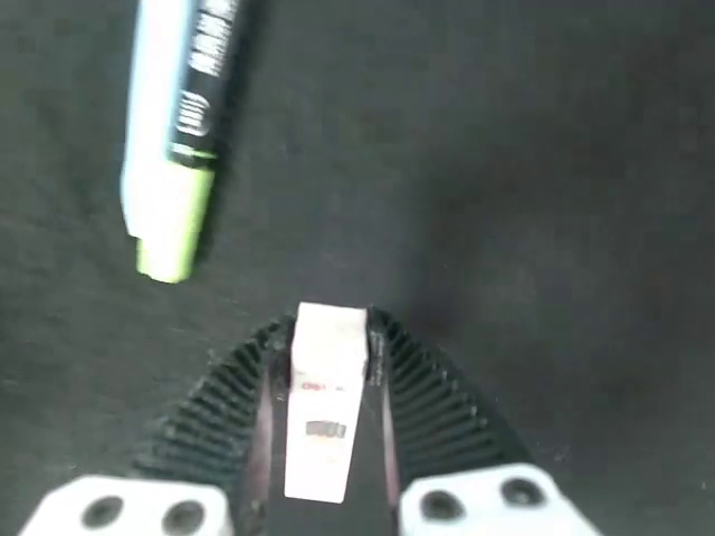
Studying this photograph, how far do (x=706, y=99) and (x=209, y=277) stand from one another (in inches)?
6.42

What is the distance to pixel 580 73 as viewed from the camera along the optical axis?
5.65 inches

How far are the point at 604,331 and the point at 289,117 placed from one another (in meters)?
0.13

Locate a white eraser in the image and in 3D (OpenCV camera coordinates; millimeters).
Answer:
[325, 402], at (-6, 35, 126)

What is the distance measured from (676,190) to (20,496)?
28.7cm

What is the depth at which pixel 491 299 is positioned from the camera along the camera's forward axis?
17.6cm

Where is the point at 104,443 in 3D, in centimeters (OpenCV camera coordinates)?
(-10.2, 7.4, 21.0)

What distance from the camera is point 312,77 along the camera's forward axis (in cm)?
14.6

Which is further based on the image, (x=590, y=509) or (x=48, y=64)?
(x=590, y=509)

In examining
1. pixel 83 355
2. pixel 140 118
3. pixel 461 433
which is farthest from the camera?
pixel 83 355

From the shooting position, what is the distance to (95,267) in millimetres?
175

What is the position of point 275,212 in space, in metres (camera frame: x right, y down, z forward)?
(-0.025, -0.017, 0.165)

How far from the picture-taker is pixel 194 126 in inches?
5.80

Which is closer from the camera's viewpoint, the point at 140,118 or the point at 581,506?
the point at 140,118

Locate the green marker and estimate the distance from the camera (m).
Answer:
(183, 124), 0.147 m

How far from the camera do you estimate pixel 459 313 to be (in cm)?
17.9

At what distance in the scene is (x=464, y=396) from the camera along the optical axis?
0.328 ft

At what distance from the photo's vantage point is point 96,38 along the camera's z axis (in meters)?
0.14

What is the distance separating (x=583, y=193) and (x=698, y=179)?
0.03 metres
